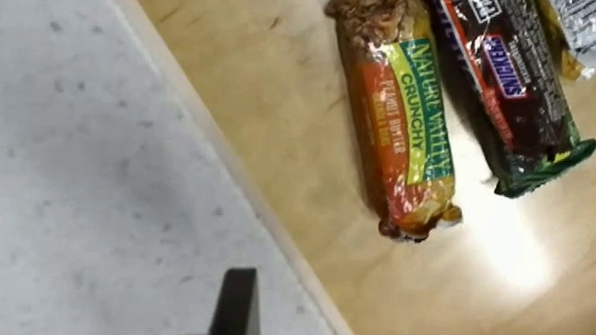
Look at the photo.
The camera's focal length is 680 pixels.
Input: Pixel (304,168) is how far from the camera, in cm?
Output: Close to 35.0 cm.
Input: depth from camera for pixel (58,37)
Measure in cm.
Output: Approximately 18.7 cm.
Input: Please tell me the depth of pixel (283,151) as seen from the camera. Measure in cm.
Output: Close to 34.8 cm.
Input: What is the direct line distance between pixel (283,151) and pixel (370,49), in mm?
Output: Around 69 mm, point to point.
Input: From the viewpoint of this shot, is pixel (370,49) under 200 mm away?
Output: No.
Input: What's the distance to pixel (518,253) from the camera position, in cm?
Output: 36.0 cm or so.
